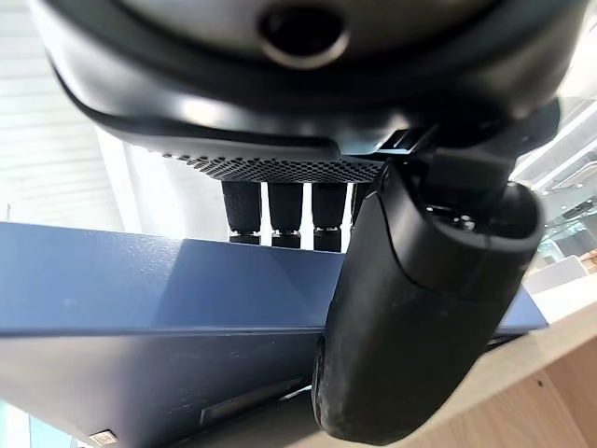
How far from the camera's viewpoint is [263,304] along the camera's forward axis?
0.104 m

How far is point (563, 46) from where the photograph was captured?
49 mm

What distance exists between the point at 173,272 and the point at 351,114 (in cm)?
8.1

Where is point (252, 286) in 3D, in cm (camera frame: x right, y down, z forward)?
(-2.2, 1.9, 10.6)

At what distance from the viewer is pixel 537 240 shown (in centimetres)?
6.1

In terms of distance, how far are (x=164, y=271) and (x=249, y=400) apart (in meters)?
0.082

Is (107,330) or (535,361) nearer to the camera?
(107,330)

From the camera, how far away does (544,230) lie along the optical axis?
0.063 m

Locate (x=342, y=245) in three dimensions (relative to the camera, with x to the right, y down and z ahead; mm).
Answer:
(17, 6, 154)

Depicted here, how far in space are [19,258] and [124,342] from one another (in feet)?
0.135

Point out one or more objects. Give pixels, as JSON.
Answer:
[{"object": "folder", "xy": [140, 289]}]

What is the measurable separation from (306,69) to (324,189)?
0.078 m

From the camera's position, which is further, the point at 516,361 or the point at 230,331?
the point at 516,361

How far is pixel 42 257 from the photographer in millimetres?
88

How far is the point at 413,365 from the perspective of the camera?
72mm

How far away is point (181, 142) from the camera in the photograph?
64 mm

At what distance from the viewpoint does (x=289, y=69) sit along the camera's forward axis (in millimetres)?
49

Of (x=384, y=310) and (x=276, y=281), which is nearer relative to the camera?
(x=384, y=310)
